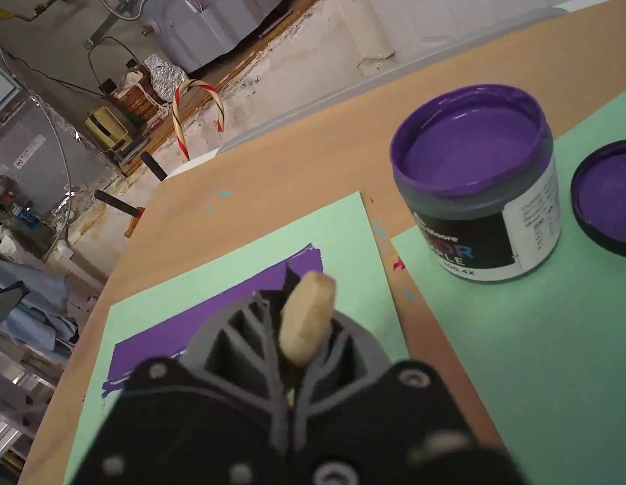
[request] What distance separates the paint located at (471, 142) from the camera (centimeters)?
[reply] Maybe 17.2 centimeters.
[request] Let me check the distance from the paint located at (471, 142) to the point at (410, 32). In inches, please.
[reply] That's roughly 58.0 inches.
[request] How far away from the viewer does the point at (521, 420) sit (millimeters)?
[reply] The depth is 152 millimeters.
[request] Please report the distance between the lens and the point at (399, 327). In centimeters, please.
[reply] It's 20.6 centimeters away.
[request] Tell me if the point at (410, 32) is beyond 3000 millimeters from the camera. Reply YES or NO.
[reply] NO.
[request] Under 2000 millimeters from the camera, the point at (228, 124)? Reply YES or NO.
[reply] YES.
